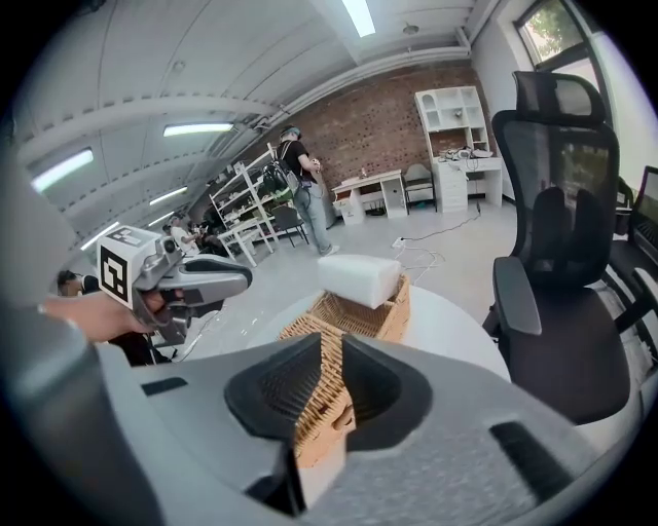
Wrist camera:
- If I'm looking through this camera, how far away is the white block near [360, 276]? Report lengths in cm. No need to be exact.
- 19 cm
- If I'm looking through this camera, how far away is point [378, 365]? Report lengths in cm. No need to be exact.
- 6 cm
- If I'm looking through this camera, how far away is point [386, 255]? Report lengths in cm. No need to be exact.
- 169 cm
